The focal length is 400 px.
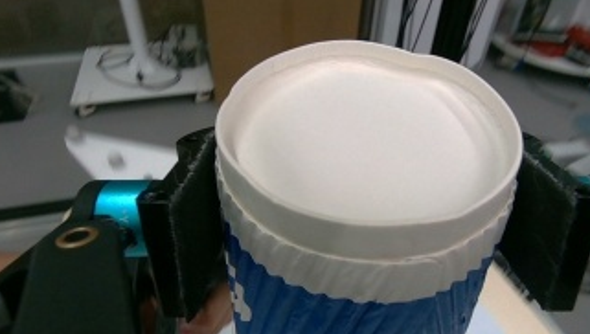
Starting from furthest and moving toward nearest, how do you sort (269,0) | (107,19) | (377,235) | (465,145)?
(107,19) > (269,0) > (465,145) > (377,235)

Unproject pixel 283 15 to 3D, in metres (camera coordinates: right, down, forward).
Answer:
(-0.048, -0.719, 1.913)

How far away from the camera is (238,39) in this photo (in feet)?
6.459

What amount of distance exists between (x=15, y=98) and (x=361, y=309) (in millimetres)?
2363

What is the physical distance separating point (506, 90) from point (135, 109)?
85.62 inches

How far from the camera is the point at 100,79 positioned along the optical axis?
7.285 ft

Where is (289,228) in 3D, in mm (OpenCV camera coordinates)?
(-1, 11, 69)

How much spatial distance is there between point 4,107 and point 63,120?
25.2cm

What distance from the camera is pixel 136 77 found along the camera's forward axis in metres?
2.236

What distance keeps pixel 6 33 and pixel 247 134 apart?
2947 millimetres

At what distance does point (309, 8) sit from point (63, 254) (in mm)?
2005

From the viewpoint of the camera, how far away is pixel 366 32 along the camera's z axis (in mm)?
2107

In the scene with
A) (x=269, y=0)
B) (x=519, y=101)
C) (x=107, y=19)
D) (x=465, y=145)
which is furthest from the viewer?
(x=107, y=19)

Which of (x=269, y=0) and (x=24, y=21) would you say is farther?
(x=24, y=21)

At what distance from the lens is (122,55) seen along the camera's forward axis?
2.461 meters

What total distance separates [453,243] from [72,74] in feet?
8.972

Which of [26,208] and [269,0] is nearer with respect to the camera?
[26,208]

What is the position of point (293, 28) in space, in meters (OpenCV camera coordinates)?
(-0.005, -0.675, 1.960)

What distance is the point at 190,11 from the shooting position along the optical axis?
100.43 inches

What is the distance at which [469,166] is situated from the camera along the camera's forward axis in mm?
82

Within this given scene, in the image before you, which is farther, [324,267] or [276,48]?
[276,48]

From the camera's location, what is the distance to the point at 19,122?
78.87 inches

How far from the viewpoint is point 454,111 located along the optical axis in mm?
94
